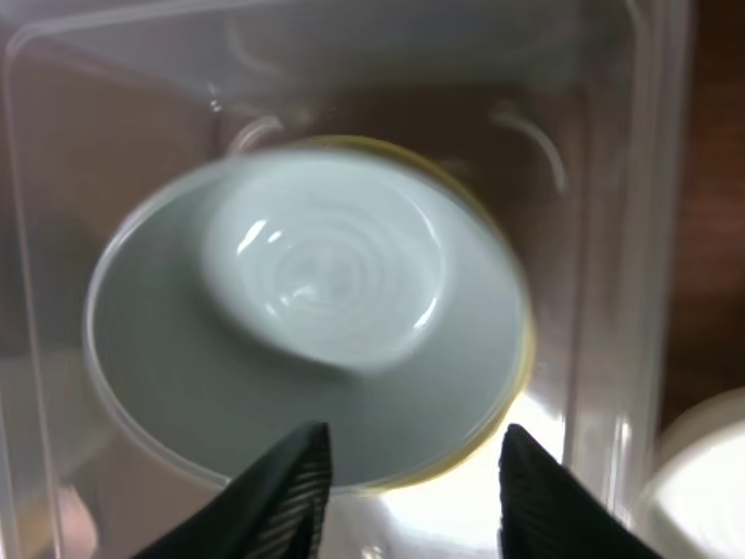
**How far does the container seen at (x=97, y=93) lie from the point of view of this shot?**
Approx. 0.165 metres.

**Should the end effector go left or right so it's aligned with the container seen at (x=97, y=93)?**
Left.

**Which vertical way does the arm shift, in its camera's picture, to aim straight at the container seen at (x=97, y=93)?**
Up.

